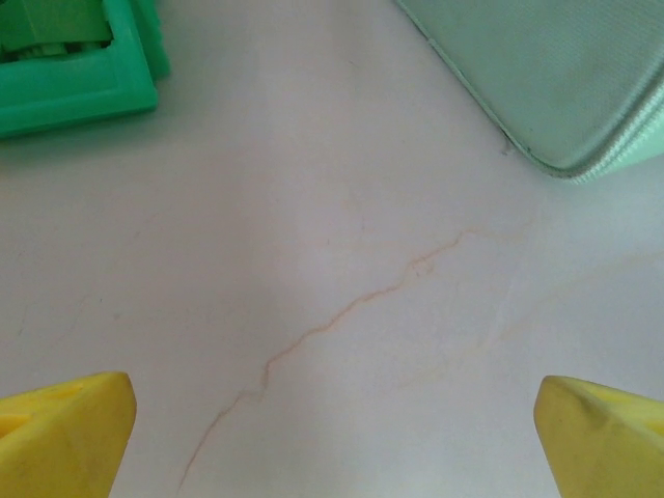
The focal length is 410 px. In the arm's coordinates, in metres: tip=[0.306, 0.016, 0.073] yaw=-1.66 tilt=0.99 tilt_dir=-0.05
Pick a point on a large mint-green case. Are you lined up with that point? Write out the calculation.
Large mint-green case: pixel (565, 73)
Where the gripper would land, going straight down: (343, 426)
Error right in the image ≈ 0.087 m
Error up in the image ≈ 0.117 m
Image right, in the arm's axes = (cos(yaw), sin(yaw)) = (cos(-1.66), sin(-1.66)) = (-0.089, -0.996)
Image up, in the arm's axes = (-sin(yaw), cos(yaw)) = (0.996, -0.089)
Move = error right · image right + error up · image up = 0.087 · (-0.089, -0.996) + 0.117 · (0.996, -0.089) = (0.109, -0.097) m
New position = tip + move = (0.306, 0.016) + (0.109, -0.097) = (0.415, -0.081) m
Length of the move = √(0.109² + (-0.097)²) = 0.146 m
Lined up (within 0.02 m)? 0.146 ≥ 0.02, so no
